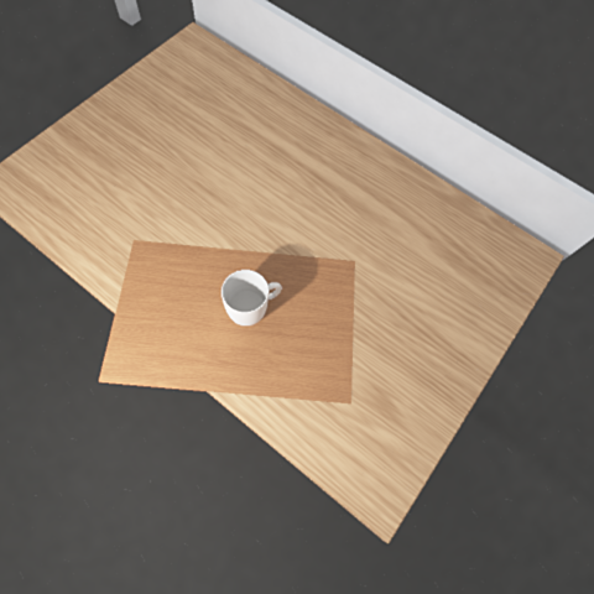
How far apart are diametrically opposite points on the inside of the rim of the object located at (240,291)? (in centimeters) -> 7.8 cm.
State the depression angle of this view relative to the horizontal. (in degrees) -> 67 degrees.
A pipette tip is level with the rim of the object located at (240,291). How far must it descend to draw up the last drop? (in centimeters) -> 7.7 cm.
